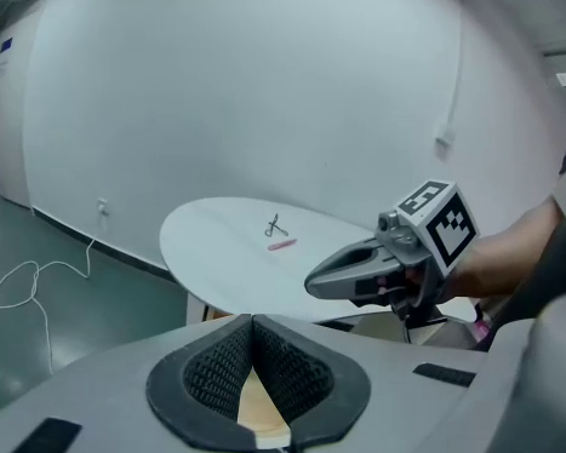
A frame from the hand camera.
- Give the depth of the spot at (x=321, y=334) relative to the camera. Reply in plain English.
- Roughly 8.1 centimeters.
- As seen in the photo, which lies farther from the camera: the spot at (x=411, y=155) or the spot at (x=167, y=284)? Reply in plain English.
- The spot at (x=167, y=284) is more distant.
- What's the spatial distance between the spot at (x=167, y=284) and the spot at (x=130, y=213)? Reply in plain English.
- approx 54.5 centimeters
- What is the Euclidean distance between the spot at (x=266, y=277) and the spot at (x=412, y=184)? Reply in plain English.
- Approximately 88.5 centimeters.
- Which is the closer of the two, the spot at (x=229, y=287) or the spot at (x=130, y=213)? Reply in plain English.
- Closer: the spot at (x=229, y=287)
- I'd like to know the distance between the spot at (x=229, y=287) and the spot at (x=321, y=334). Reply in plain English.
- Best guess: 25.7 centimeters.
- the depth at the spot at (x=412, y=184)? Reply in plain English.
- Estimated at 83.8 centimeters.
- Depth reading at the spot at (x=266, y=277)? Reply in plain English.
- It's roughly 36.5 centimeters from the lens.
